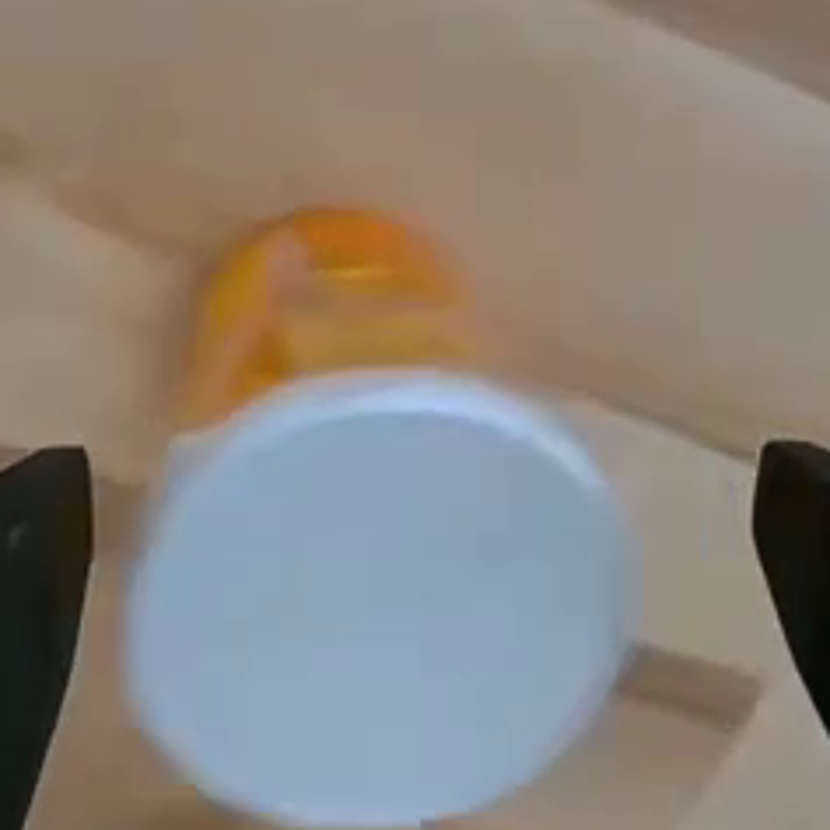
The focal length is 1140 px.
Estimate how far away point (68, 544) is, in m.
0.097
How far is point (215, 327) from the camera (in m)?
0.150
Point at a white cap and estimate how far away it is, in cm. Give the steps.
Location: (383, 593)
Endpoints: (131, 602), (635, 602)
Apparent size = 635 - 131 = 504 px
True size ~ 4.5 cm
Depth = focal length * true size / apparent size = 1140 * 4.5 / 504 = 10.2 cm
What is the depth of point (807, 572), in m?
0.097
